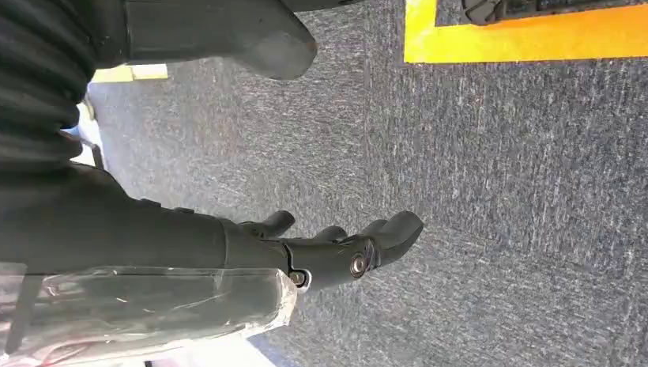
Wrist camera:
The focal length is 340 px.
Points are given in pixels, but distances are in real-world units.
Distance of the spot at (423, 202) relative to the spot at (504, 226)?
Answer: The spot at (504, 226) and the spot at (423, 202) are 0.159 m apart.
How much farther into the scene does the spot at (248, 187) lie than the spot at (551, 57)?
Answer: The distance from the camera to the spot at (248, 187) exceeds that to the spot at (551, 57) by 0.704 m.
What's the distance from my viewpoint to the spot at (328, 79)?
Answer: The scene depth at the spot at (328, 79) is 0.809 m.
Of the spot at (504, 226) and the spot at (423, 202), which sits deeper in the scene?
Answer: Out of the spot at (504, 226) and the spot at (423, 202), the one further from the camera is the spot at (423, 202).
